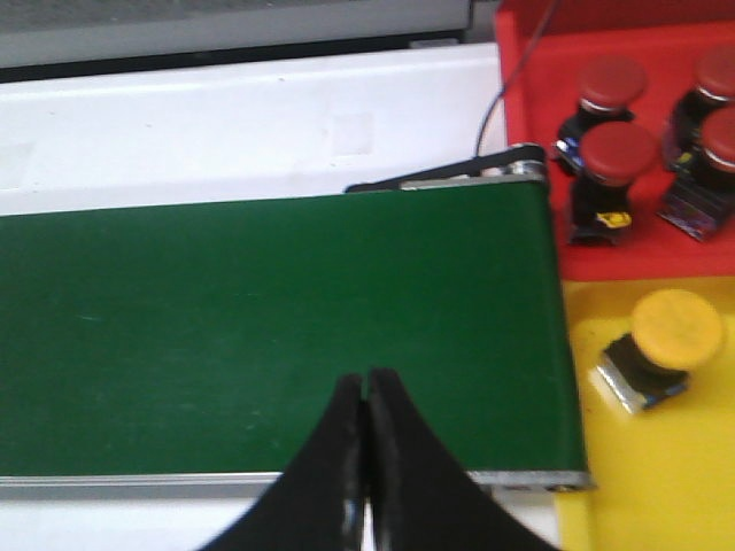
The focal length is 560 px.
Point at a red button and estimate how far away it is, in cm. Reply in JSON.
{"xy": [611, 80], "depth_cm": 31.7}
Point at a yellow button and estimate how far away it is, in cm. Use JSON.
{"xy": [678, 332], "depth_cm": 24.5}
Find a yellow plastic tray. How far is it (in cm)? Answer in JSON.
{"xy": [662, 462], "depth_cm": 29.0}
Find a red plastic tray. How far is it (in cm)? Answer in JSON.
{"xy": [657, 249], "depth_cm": 34.3}
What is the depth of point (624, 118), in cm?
32.5
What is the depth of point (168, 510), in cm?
31.5
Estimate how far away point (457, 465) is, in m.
0.079
